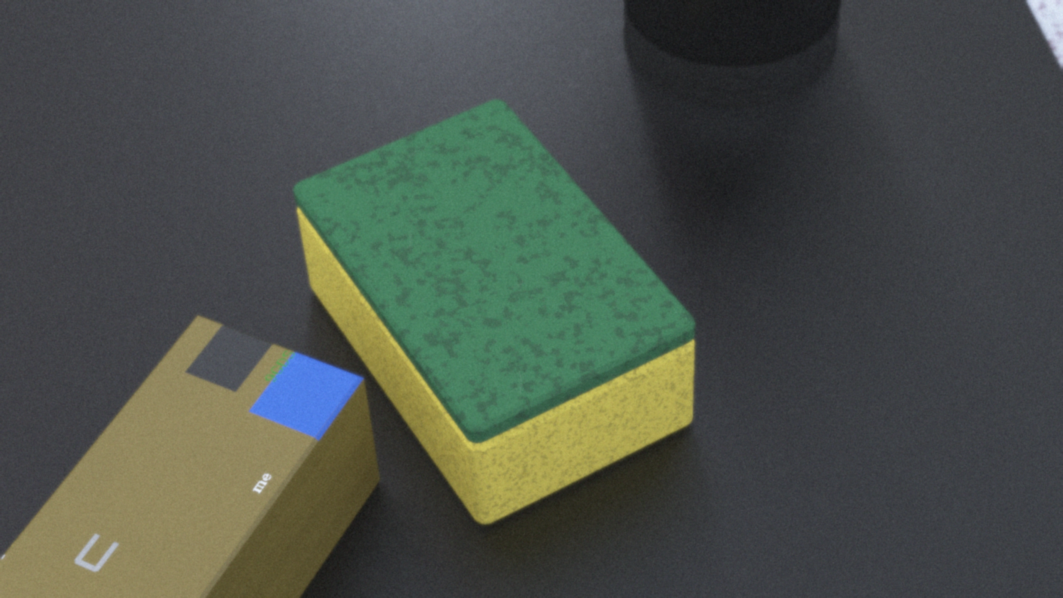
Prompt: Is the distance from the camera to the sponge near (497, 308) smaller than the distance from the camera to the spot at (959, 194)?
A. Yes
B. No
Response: A

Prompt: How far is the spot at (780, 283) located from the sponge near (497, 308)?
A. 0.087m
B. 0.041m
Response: A

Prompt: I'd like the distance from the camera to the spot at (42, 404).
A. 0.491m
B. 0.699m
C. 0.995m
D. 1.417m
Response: A

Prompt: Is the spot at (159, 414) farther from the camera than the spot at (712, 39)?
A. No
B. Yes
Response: A

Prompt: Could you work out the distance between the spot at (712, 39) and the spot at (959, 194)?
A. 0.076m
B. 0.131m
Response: A

